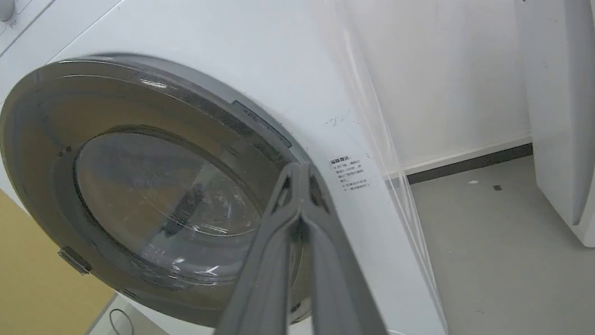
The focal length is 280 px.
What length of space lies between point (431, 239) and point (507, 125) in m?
0.379

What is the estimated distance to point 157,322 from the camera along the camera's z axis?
0.645 m

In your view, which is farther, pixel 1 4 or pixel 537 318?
pixel 537 318

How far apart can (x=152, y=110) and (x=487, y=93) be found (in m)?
0.789

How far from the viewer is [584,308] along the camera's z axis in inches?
18.94

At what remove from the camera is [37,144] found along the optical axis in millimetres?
340

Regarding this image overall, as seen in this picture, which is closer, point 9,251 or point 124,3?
point 124,3

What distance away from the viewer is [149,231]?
49.1 cm

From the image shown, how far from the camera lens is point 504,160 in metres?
0.810

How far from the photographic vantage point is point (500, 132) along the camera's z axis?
0.763 m

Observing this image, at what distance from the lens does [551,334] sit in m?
0.479

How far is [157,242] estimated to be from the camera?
50.4 cm

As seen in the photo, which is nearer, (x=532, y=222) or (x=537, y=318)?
(x=537, y=318)

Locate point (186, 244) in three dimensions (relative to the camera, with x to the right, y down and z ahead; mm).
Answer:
(-201, 138, 504)

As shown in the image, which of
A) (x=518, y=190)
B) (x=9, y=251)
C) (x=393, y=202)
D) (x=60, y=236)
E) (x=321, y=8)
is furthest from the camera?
(x=9, y=251)

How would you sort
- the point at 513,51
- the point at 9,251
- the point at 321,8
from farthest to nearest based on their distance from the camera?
the point at 9,251, the point at 513,51, the point at 321,8

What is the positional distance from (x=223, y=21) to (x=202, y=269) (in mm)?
432

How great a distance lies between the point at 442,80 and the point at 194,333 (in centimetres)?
86.5

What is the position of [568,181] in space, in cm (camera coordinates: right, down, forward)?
(51.6, 2.6, 51.2)

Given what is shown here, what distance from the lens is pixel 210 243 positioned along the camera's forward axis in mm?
495

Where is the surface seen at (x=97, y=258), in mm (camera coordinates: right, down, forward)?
(-352, 160, 481)

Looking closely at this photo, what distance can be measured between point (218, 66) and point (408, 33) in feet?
1.903

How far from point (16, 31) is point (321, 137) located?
36.3 cm
